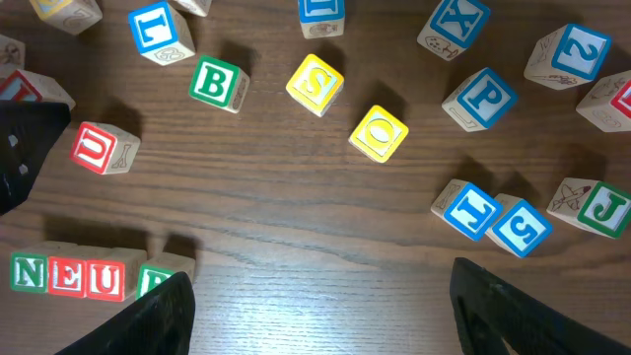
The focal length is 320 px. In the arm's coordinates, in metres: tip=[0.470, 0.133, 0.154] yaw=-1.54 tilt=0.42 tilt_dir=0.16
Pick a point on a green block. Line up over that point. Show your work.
Green block: at (603, 215)
Where the gripper would land: (325, 217)
Gap right in the image ≈ 0.184 m
Gap up in the image ≈ 0.007 m
Image right, in the arm's axes = (cos(yaw), sin(yaw)) = (cos(-1.54), sin(-1.54)) = (0.031, -1.000)
Image up, in the arm's axes = (-sin(yaw), cos(yaw)) = (1.000, 0.031)
Move = gap right × image right + gap up × image up = 0.184 × (0.031, -1.000) + 0.007 × (1.000, 0.031) = (0.013, -0.184) m
Target = tip + move = (0.470, 0.133) + (0.013, -0.184) = (0.483, -0.051) m
Length of the move = √(0.013² + (-0.184)²) = 0.184 m
Lined up already (within 0.02 m)? 0.184 ≥ 0.02, so no
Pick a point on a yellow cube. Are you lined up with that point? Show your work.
Yellow cube: at (316, 82)
Where the gripper would land: (325, 217)
Gap right in the image ≈ -0.005 m
Gap up in the image ≈ 0.096 m
Image right, in the arm's axes = (cos(yaw), sin(yaw)) = (cos(-1.54), sin(-1.54)) = (0.031, -1.000)
Image up, in the arm's axes = (-sin(yaw), cos(yaw)) = (1.000, 0.031)
Move = gap right × image right + gap up × image up = -0.005 × (0.031, -1.000) + 0.096 × (1.000, 0.031) = (0.096, 0.008) m
Target = tip + move = (0.470, 0.133) + (0.096, 0.008) = (0.566, 0.141) m
Length of the move = √(0.096² + 0.008²) = 0.096 m
Lined up (within 0.02 m)? 0.096 ≥ 0.02, so no
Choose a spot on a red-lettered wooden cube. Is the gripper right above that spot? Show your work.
Red-lettered wooden cube: at (105, 147)
Where the gripper would land: (325, 217)
Gap right in the image ≈ -0.158 m
Gap up in the image ≈ 0.054 m
Image right, in the arm's axes = (cos(yaw), sin(yaw)) = (cos(-1.54), sin(-1.54)) = (0.031, -1.000)
Image up, in the arm's axes = (-sin(yaw), cos(yaw)) = (1.000, 0.031)
Move = gap right × image right + gap up × image up = -0.158 × (0.031, -1.000) + 0.054 × (1.000, 0.031) = (0.049, 0.160) m
Target = tip + move = (0.470, 0.133) + (0.049, 0.160) = (0.519, 0.293) m
Length of the move = √(0.049² + 0.160²) = 0.167 m
Lined up (within 0.02 m)? 0.167 ≥ 0.02, so no
